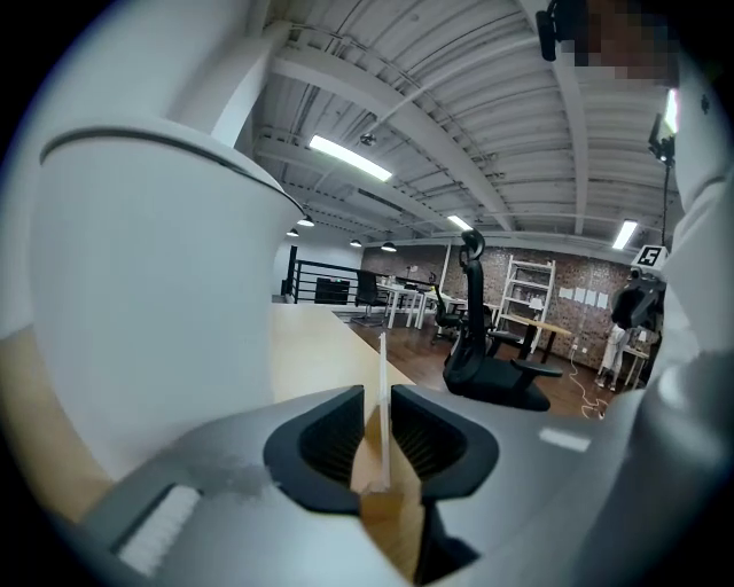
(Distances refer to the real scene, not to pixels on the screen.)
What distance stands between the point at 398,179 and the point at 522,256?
3072 mm

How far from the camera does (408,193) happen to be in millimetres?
3278

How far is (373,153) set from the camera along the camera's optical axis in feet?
7.484

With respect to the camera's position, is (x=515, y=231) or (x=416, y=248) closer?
(x=515, y=231)

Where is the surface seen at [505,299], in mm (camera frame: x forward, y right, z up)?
(3138, 2872, -75)

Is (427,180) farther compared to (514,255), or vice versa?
(514,255)

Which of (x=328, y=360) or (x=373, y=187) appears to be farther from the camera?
(x=373, y=187)

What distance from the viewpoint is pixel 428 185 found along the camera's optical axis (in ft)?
9.294

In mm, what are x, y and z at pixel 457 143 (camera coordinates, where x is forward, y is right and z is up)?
(1624, 1096, 1921)

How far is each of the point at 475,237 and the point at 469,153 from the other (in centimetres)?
207.6

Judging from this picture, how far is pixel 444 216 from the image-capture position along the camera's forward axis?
12.506ft

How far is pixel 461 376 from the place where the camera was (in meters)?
0.733

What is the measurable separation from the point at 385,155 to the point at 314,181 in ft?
5.850

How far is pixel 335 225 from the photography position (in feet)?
14.537

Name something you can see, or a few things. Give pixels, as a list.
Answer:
- card (383, 385)
- wooden holder (396, 522)

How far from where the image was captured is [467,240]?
32.55 inches

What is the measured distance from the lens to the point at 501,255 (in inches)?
132.49

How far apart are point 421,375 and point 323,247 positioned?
12.648 ft
